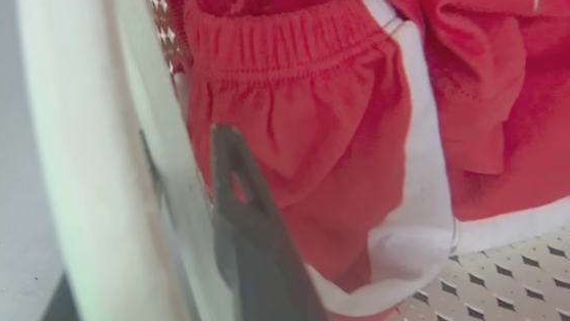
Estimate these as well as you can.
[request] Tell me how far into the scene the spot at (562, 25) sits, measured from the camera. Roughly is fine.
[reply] 21 centimetres.
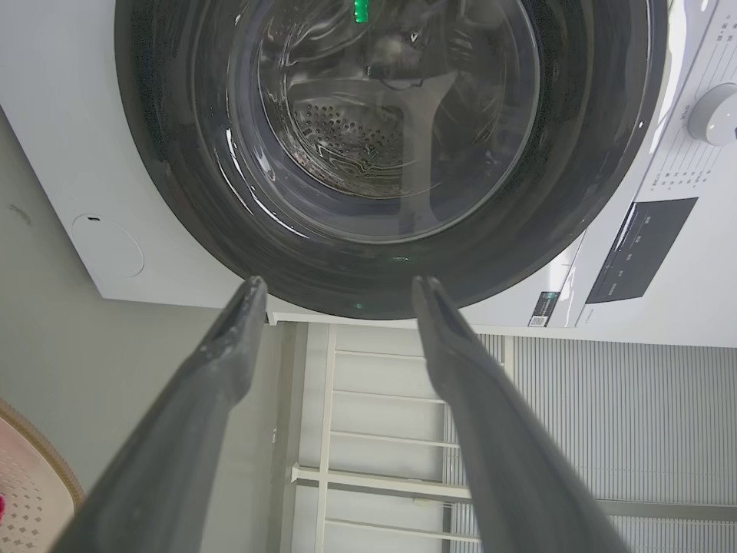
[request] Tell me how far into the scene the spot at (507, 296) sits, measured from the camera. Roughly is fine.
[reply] 53 centimetres.
